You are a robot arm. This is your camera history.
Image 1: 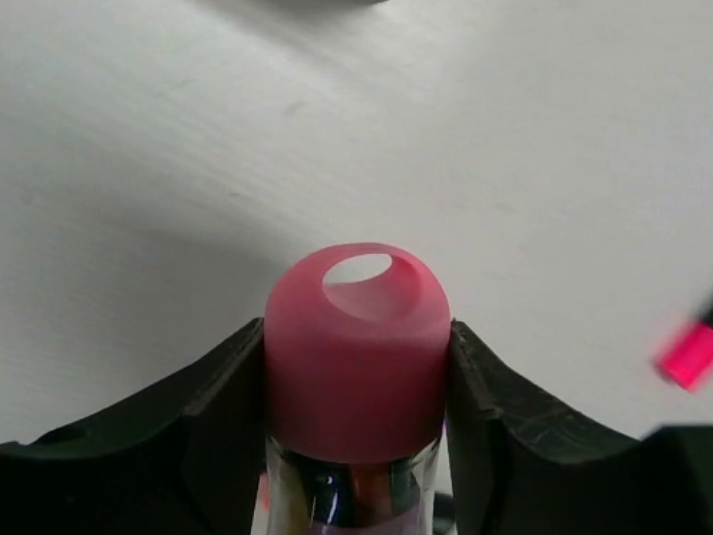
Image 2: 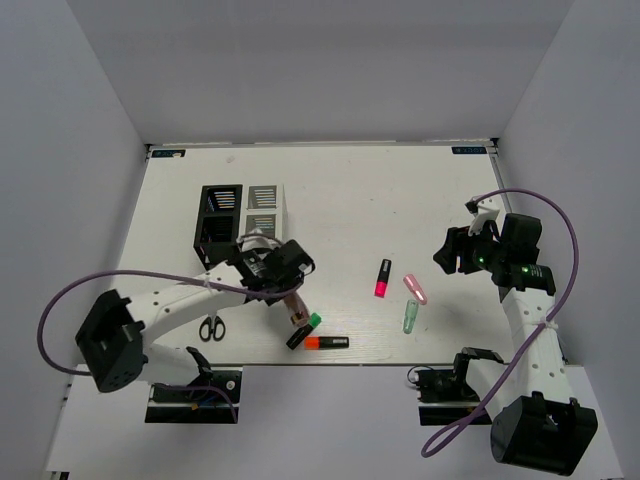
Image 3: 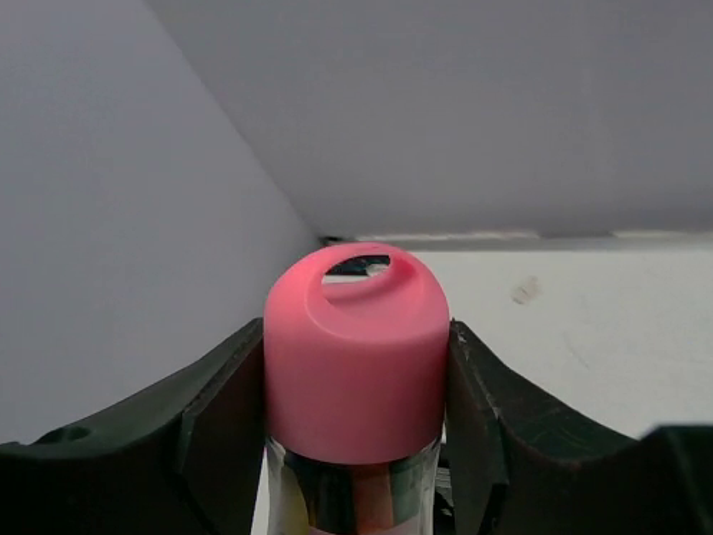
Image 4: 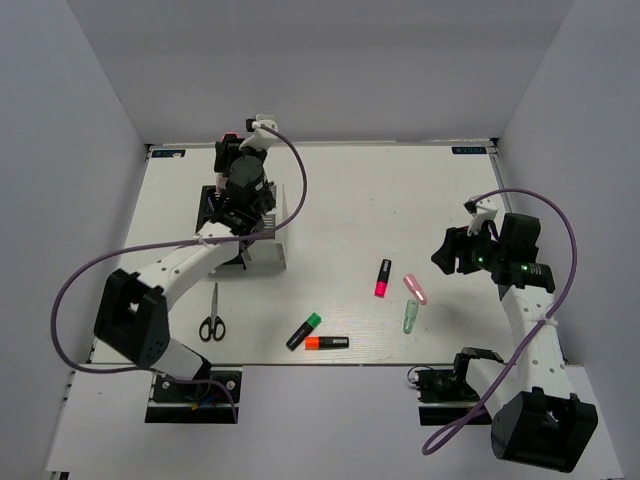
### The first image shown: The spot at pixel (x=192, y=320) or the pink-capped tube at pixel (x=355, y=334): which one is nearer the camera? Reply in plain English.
The pink-capped tube at pixel (x=355, y=334) is the nearer one.

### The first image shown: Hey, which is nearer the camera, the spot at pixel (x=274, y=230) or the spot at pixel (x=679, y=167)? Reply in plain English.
Closer: the spot at pixel (x=274, y=230)

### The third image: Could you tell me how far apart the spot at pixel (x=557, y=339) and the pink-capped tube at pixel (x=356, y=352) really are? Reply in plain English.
Roughly 42.0cm.

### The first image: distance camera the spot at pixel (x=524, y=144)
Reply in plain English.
Depth: 24.1cm.

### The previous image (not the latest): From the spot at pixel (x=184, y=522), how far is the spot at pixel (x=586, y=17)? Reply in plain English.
Somewhere around 43.3cm.

